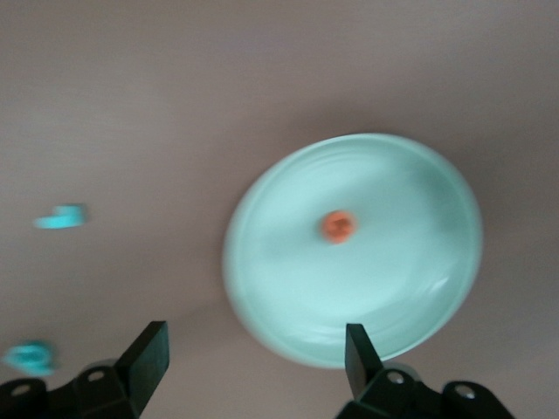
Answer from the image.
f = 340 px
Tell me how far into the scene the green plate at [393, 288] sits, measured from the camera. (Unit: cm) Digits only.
29.9
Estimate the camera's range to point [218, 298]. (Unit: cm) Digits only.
29.5
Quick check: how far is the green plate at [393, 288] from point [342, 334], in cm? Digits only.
6.2
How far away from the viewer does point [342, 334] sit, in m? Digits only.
0.304
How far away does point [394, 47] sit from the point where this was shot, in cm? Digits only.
25.0
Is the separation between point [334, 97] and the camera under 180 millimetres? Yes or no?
no
